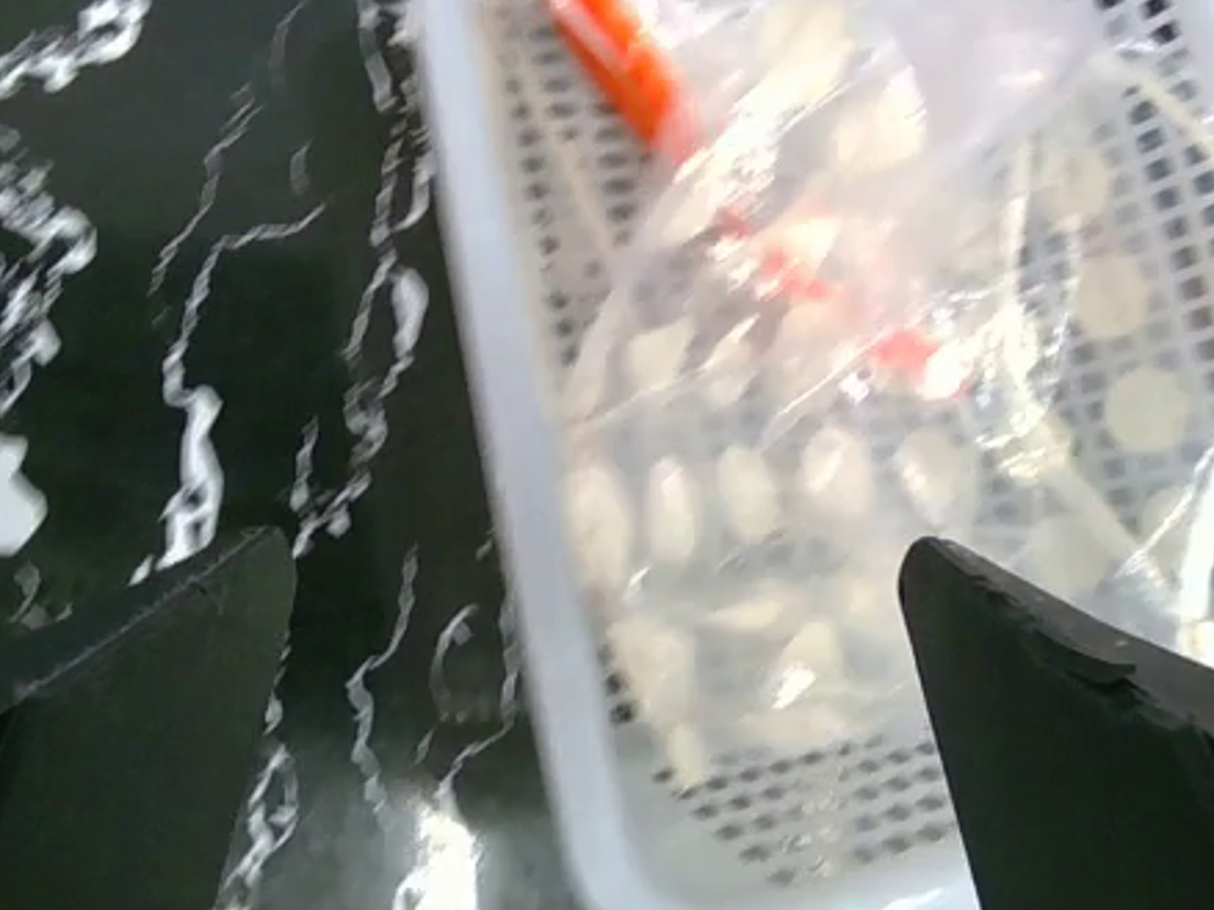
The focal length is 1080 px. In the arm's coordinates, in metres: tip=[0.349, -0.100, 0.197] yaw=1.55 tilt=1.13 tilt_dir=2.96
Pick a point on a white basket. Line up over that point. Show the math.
White basket: pixel (811, 856)
Going straight down, the gripper lands at: (389, 627)
Offset right in the picture ~ 0.090 m
Offset up in the picture ~ -0.055 m
Picture right, in the arm's axes = (cos(yaw), sin(yaw)) = (cos(1.55), sin(1.55)) = (0.021, 1.000)
Picture up, in the arm's axes = (-sin(yaw), cos(yaw)) = (-1.000, 0.021)
Move = offset right * picture right + offset up * picture up = 0.090 * (0.021, 1.000) + (-0.055) * (-1.000, 0.021) = (0.057, 0.089) m
New position = tip + move = (0.349, -0.100) + (0.057, 0.089) = (0.406, -0.011) m
Distance to move = sqrt(0.057**2 + 0.089**2) = 0.106 m
Already lined up (within 0.02 m)? 0.106 >= 0.02, so no
